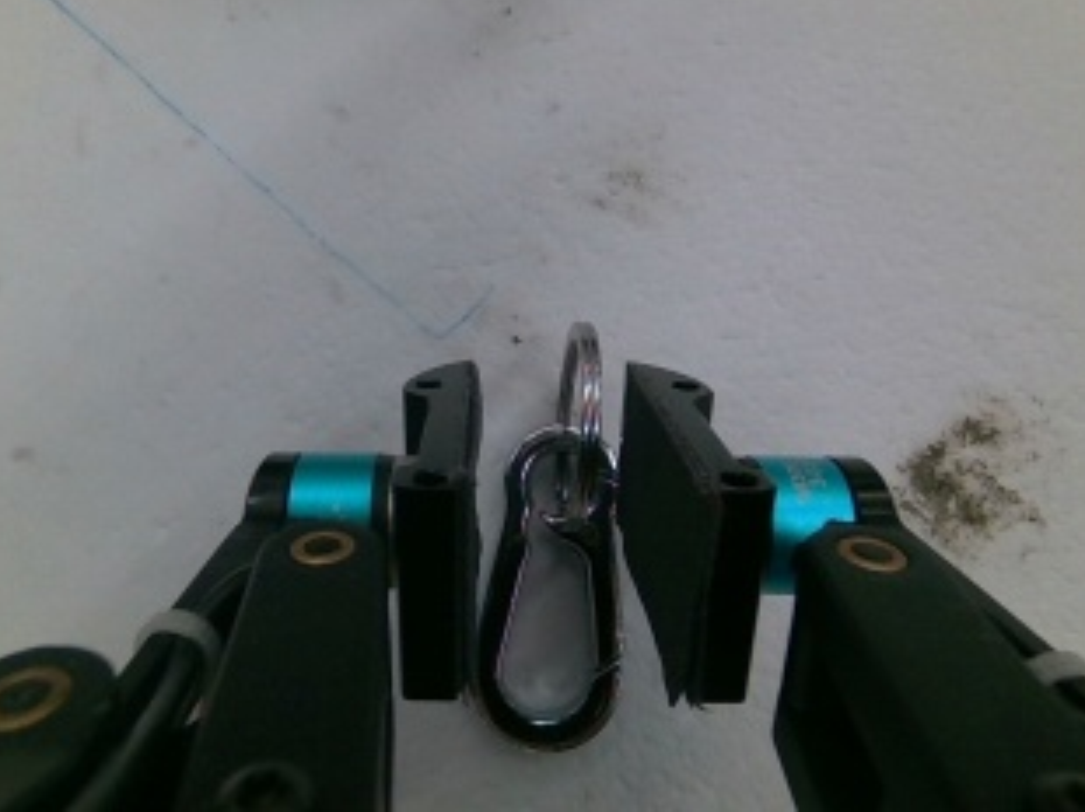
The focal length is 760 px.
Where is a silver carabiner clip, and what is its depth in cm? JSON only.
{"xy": [558, 498], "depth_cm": 10.3}
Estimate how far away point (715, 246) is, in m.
0.131
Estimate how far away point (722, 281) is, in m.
0.130
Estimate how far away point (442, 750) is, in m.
0.117
